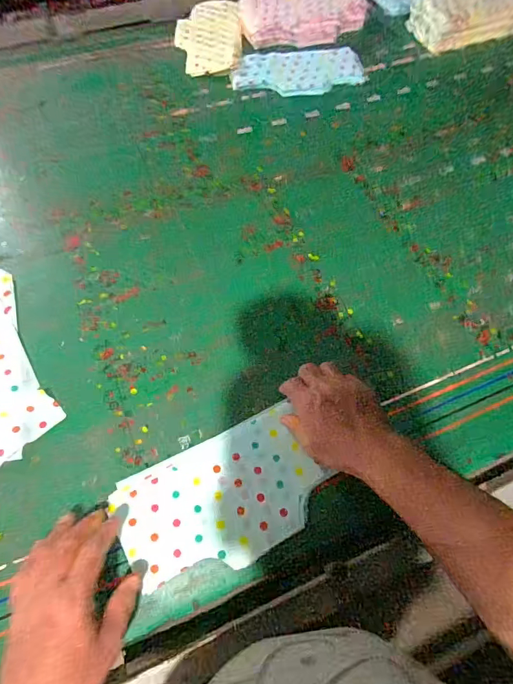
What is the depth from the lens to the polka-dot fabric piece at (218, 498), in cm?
50.3
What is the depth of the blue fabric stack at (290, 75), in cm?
92.7
